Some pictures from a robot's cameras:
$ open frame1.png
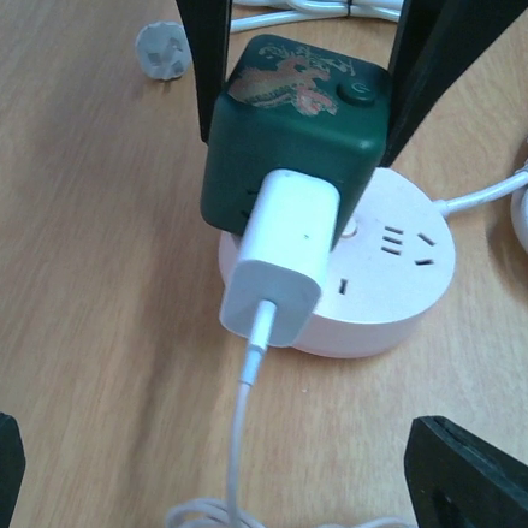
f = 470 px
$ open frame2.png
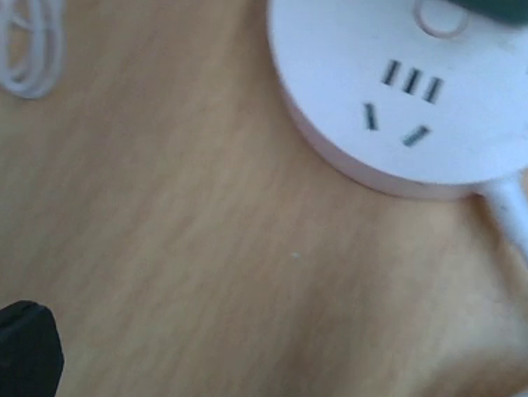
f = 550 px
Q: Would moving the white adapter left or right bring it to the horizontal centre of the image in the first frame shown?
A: left
